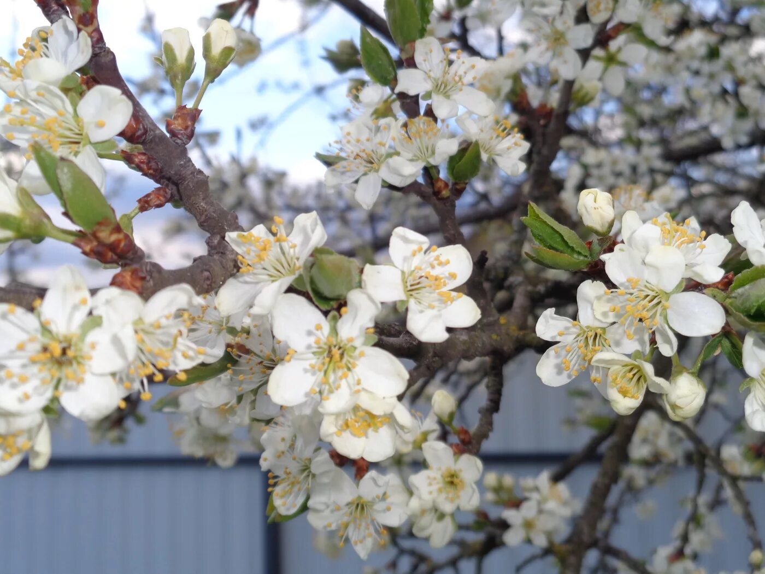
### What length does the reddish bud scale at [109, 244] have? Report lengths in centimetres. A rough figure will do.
1 cm

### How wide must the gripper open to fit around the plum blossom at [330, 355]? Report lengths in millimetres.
23 mm

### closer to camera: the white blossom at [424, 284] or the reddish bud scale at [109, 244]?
The reddish bud scale

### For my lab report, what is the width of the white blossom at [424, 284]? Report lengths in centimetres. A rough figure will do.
2 cm

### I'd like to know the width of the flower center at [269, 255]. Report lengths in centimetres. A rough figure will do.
1 cm

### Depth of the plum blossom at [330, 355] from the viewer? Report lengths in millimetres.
147 mm

